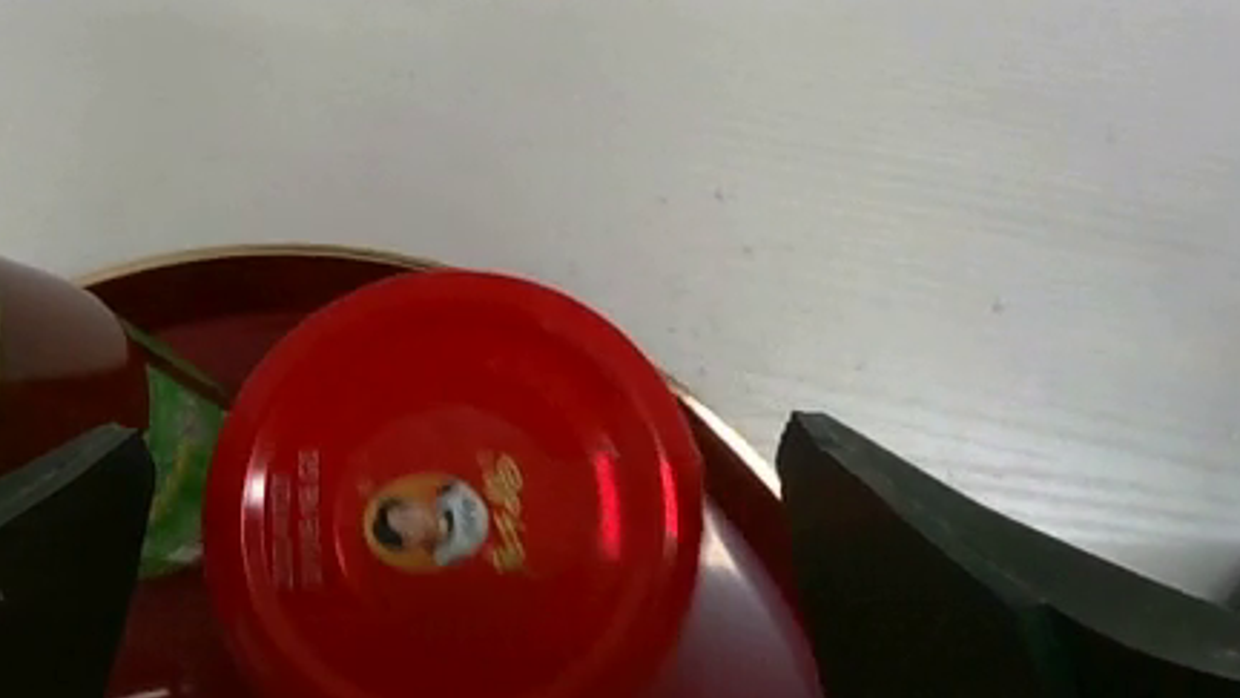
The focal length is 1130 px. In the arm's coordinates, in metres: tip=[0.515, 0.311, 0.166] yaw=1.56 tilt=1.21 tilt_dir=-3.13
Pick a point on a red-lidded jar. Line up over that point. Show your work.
Red-lidded jar: pixel (457, 478)
Spot straight below the gripper: (461, 446)
Gap right in the picture ≈ -0.001 m
Gap up in the picture ≈ -0.005 m
Picture right, in the arm's axes = (cos(yaw), sin(yaw)) = (cos(1.56), sin(1.56)) = (0.011, 1.000)
Picture up, in the arm's axes = (-sin(yaw), cos(yaw)) = (-1.000, 0.011)
Move = gap right * picture right + gap up * picture up = -0.001 * (0.011, 1.000) + (-0.005) * (-1.000, 0.011) = (0.005, -0.001) m
Goal = tip + move = (0.515, 0.311) + (0.005, -0.001) = (0.520, 0.310) m
Distance to move = sqrt(0.005^2 + (-0.001)^2) = 0.005 m
Lined up to begin with (within 0.02 m)? 0.005 < 0.02, so yes
